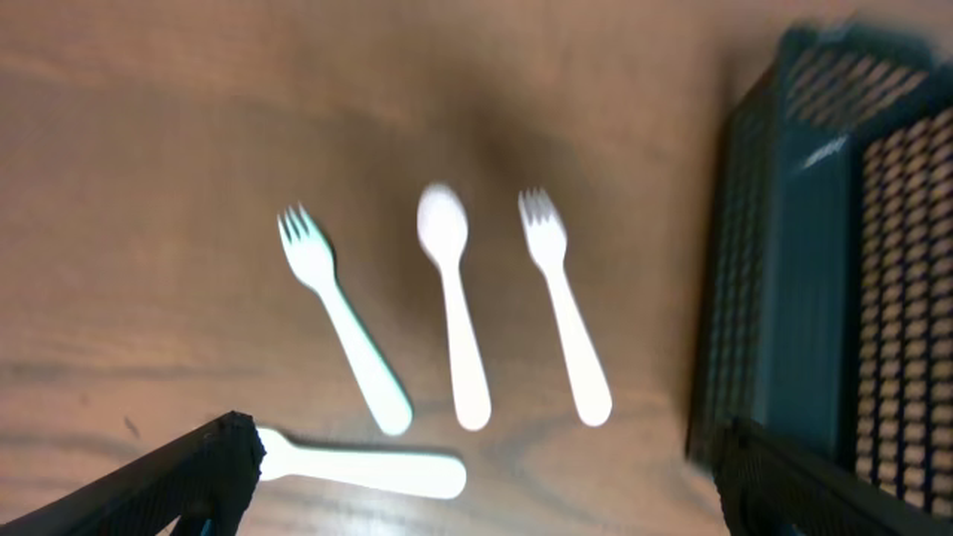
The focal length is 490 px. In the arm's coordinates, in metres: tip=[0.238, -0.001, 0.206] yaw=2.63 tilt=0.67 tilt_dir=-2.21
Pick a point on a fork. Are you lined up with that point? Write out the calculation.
Fork: pixel (308, 253)
Where the gripper would land, going straight down: (441, 393)
Offset right in the picture ≈ -0.087 m
Offset up in the picture ≈ 0.086 m
Picture right, in the arm's axes = (cos(yaw), sin(yaw)) = (cos(2.63), sin(2.63)) = (-0.872, 0.490)
Picture up, in the arm's axes = (-sin(yaw), cos(yaw)) = (-0.490, -0.872)
Move = offset right * picture right + offset up * picture up = -0.087 * (-0.872, 0.490) + 0.086 * (-0.490, -0.872) = (0.034, -0.118) m
Target = tip + move = (0.238, -0.001) + (0.034, -0.118) = (0.272, -0.119) m
Length of the move = sqrt(0.034^2 + (-0.118)^2) = 0.123 m
Lined up (within 0.02 m)? 0.123 >= 0.02, so no
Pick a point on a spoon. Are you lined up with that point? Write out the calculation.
Spoon: pixel (441, 216)
Where the gripper would land, going straight down: (441, 393)
Offset right in the picture ≈ -0.004 m
Offset up in the picture ≈ 0.115 m
Picture right, in the arm's axes = (cos(yaw), sin(yaw)) = (cos(2.63), sin(2.63)) = (-0.872, 0.490)
Picture up, in the arm's axes = (-sin(yaw), cos(yaw)) = (-0.490, -0.872)
Move = offset right * picture right + offset up * picture up = -0.004 * (-0.872, 0.490) + 0.115 * (-0.490, -0.872) = (-0.053, -0.102) m
Target = tip + move = (0.238, -0.001) + (-0.053, -0.102) = (0.185, -0.103) m
Length of the move = sqrt((-0.053)^2 + (-0.102)^2) = 0.115 m
Lined up (within 0.02 m)? 0.115 >= 0.02, so no
